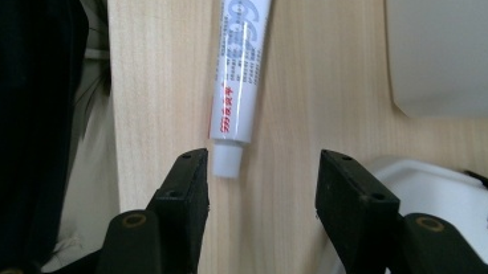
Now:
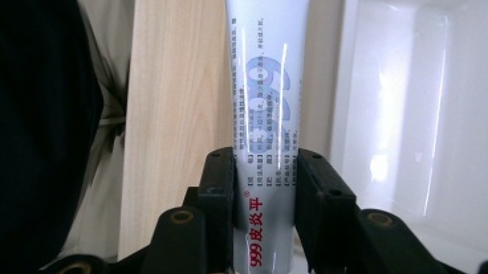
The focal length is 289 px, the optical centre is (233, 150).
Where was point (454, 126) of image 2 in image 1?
out of view
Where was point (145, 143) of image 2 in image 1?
[142, 27]
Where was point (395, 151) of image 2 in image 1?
out of view
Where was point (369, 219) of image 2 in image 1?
on the gripper
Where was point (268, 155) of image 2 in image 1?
moved
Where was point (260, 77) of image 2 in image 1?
moved
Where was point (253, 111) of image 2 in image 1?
moved
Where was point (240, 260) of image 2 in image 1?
moved
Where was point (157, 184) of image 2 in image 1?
[170, 95]
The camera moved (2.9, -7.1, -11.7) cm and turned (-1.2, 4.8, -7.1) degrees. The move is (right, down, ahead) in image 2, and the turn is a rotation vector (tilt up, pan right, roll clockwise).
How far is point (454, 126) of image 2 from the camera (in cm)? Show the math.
Same point in image 1: out of view, so can't triangulate
Estimated depth ~ 29.9 cm
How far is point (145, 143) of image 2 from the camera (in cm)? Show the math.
Same point in image 1: (142, 27)
Lens distortion: small
With the camera's turn undone = (142, 27) rotated by (1.2, -4.8, 7.1) degrees = (131, 4)
Parallax in y = 4 - 143 = -139 px
Pixels from centre = 4 - 150 = -146 px
Depth = (focal length * move down - pixels from centre * move ahead) / parallax = (289 * (-7.1) - (-146) * (-11.7)) / (-139) = (-2051.9 - 1708.2) / (-139) = -3760.1 / (-139) = 27.1 cm
